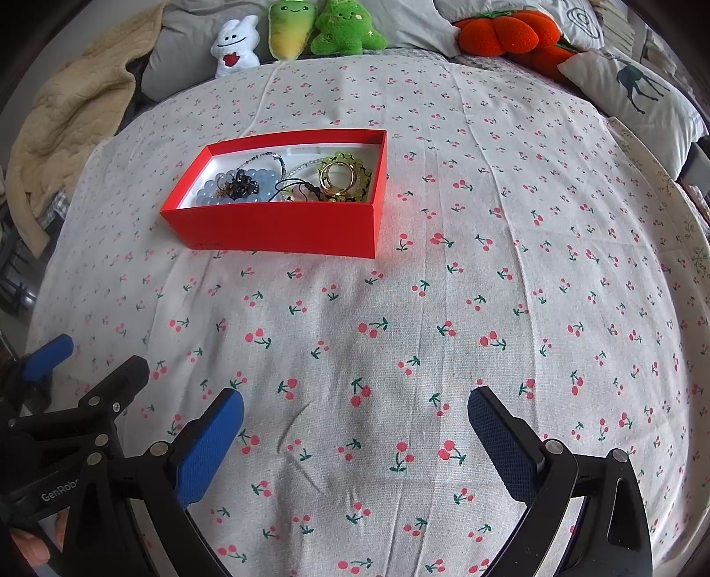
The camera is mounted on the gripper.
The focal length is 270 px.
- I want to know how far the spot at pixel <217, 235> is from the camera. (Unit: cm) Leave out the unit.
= 20
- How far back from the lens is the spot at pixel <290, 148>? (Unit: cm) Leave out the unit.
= 20
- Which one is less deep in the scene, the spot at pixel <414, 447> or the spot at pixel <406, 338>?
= spot at pixel <414, 447>
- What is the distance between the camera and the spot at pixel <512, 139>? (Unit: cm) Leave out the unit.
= 26
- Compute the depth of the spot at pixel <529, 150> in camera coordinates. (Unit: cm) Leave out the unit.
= 25
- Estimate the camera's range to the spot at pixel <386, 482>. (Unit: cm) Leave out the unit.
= 13
